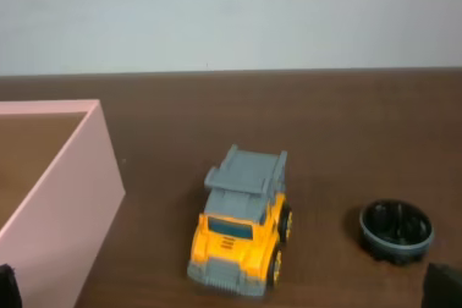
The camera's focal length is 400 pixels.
If the black round cap at (x=396, y=229) were moved slightly leftward in the frame, would it get farther from the yellow toy truck in the image?
no
Hauling the yellow toy truck over to the black round cap at (x=396, y=229), which side of the yellow toy truck is the trailing side, right or left?
left
